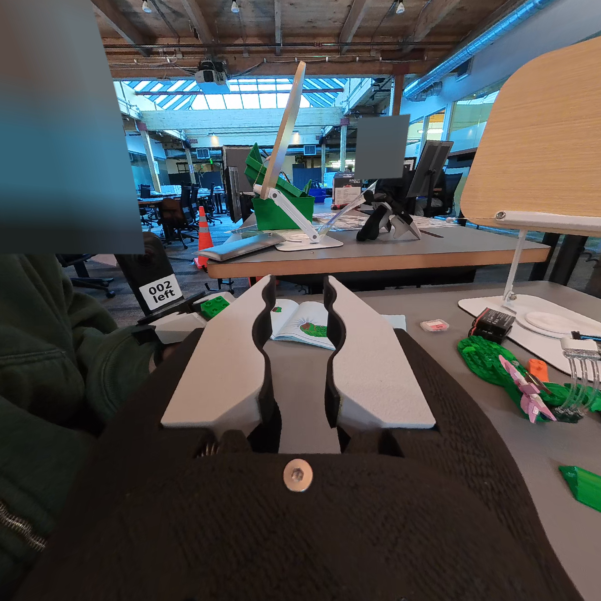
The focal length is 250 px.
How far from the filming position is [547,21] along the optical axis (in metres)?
3.257

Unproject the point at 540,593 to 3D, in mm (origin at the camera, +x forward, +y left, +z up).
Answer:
(38, -36, -44)

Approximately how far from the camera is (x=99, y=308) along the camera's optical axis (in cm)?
36.5

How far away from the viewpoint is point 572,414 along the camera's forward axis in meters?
0.211

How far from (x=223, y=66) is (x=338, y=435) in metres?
6.134

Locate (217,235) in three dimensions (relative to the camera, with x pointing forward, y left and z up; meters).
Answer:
(4.537, 1.495, 1.169)

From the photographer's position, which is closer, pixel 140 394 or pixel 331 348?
pixel 140 394

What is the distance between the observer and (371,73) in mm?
4978

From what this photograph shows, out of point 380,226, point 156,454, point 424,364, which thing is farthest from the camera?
point 380,226

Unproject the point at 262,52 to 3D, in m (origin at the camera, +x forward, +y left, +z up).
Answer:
(4.827, 0.734, 4.755)

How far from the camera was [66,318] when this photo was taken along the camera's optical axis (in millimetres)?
276

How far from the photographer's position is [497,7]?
394.7cm

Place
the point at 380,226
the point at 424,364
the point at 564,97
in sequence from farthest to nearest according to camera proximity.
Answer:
1. the point at 380,226
2. the point at 564,97
3. the point at 424,364

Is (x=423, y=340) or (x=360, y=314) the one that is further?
(x=423, y=340)

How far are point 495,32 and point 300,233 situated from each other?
5.043 metres

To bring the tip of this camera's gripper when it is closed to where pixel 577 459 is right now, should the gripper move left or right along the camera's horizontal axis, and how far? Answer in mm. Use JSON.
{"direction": "right", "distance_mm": 235}

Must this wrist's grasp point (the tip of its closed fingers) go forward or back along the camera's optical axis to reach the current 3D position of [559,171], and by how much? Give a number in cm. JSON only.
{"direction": "forward", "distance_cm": 19.0}

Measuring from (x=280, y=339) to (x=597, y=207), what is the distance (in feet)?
1.468

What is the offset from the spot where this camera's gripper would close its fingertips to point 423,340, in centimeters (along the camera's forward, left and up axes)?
(22.8, -18.6, -7.3)

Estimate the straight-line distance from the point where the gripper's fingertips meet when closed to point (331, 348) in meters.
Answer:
0.232

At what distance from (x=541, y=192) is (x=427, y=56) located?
6784 millimetres

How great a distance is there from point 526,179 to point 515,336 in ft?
0.760

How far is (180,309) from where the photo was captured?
25.6 cm

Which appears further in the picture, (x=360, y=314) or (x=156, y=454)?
(x=360, y=314)

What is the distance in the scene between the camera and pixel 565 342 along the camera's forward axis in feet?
0.691

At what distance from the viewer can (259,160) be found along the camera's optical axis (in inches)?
34.55
